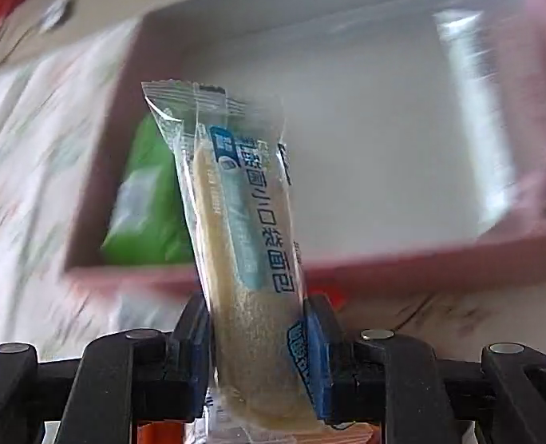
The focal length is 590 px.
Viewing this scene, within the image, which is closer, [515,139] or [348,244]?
[515,139]

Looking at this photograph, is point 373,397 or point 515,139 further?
point 515,139

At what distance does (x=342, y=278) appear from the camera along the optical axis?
0.23m

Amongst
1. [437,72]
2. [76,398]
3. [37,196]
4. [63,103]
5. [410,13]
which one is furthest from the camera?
[63,103]

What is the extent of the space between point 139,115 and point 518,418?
0.31 m

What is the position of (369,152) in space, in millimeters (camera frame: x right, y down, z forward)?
(49, -35, 299)

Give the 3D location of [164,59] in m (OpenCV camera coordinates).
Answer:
(-0.071, -0.105, 0.374)

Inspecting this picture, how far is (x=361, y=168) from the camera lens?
297 millimetres

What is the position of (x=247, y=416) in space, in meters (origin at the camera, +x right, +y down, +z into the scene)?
(-0.005, 0.040, 0.120)

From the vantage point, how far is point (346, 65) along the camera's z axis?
1.089ft

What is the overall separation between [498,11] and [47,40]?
1109 millimetres

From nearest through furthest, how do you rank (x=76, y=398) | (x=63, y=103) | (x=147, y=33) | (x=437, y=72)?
(x=76, y=398), (x=437, y=72), (x=147, y=33), (x=63, y=103)

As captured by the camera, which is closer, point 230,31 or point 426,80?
point 426,80

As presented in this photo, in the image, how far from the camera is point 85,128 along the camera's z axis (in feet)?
1.33

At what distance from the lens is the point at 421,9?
12.88 inches

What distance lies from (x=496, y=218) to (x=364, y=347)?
0.15m

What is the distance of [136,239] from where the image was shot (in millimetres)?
274

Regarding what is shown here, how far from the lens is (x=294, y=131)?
32.6 centimetres

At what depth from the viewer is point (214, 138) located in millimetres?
142

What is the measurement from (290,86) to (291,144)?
0.04 metres

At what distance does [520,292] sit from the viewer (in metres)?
0.23

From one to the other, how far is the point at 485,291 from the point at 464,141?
7.9 centimetres

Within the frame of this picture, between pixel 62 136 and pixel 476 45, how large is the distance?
293mm
